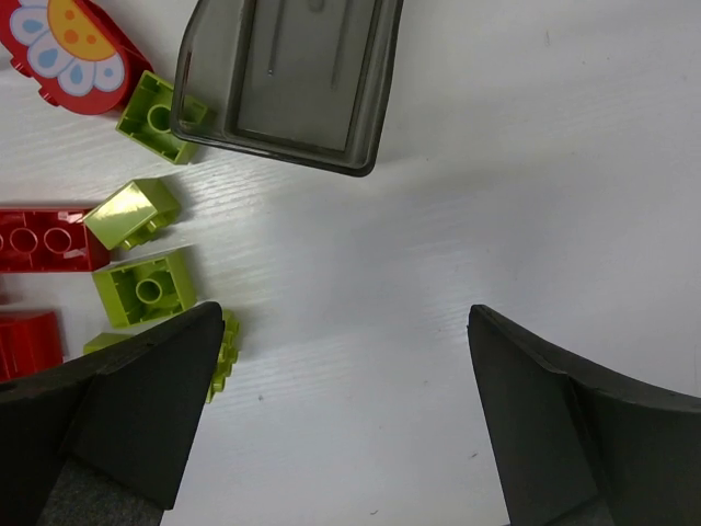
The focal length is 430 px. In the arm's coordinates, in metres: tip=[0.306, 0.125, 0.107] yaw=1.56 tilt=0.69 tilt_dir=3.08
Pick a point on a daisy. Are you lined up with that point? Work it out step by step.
Daisy: pixel (66, 49)
Where the gripper would land if it went straight down: (344, 262)
Gap right in the picture ~ -0.120 m
Gap up in the picture ~ 0.101 m
Picture right, in the arm's axes = (cos(yaw), sin(yaw)) = (cos(1.56), sin(1.56)) = (0.011, 1.000)
Picture up, in the arm's axes = (-sin(yaw), cos(yaw)) = (-1.000, 0.011)
Move = gap right * picture right + gap up * picture up = -0.120 * (0.011, 1.000) + 0.101 * (-1.000, 0.011) = (-0.102, -0.119) m
Goal = tip + move = (0.306, 0.125) + (-0.102, -0.119) = (0.204, 0.006) m
Length of the move = sqrt((-0.102)**2 + (-0.119)**2) = 0.157 m
Lined up (within 0.02 m)? 0.157 >= 0.02, so no
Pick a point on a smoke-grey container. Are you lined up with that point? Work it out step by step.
Smoke-grey container: pixel (290, 77)
Where the gripper would land if it went straight down: (344, 262)
Gap right in the picture ~ -0.028 m
Gap up in the picture ~ 0.098 m
Picture right, in the arm's axes = (cos(yaw), sin(yaw)) = (cos(1.56), sin(1.56)) = (0.011, 1.000)
Picture up, in the arm's axes = (-sin(yaw), cos(yaw)) = (-1.000, 0.011)
Move = gap right * picture right + gap up * picture up = -0.028 * (0.011, 1.000) + 0.098 * (-1.000, 0.011) = (-0.098, -0.027) m
Goal = tip + move = (0.306, 0.125) + (-0.098, -0.027) = (0.208, 0.098) m
Length of the move = sqrt((-0.098)**2 + (-0.027)**2) = 0.102 m
Lined up (within 0.02 m)? 0.102 >= 0.02, so no
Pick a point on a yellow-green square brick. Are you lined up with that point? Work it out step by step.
Yellow-green square brick: pixel (159, 115)
Where the gripper would land if it went straight down: (344, 262)
Gap right in the picture ~ -0.089 m
Gap up in the picture ~ 0.076 m
Picture right, in the arm's axes = (cos(yaw), sin(yaw)) = (cos(1.56), sin(1.56)) = (0.011, 1.000)
Picture up, in the arm's axes = (-sin(yaw), cos(yaw)) = (-1.000, 0.011)
Move = gap right * picture right + gap up * picture up = -0.089 * (0.011, 1.000) + 0.076 * (-1.000, 0.011) = (-0.077, -0.088) m
Goal = tip + move = (0.306, 0.125) + (-0.077, -0.088) = (0.229, 0.037) m
Length of the move = sqrt((-0.077)**2 + (-0.088)**2) = 0.117 m
Lined up (within 0.02 m)? 0.117 >= 0.02, so no
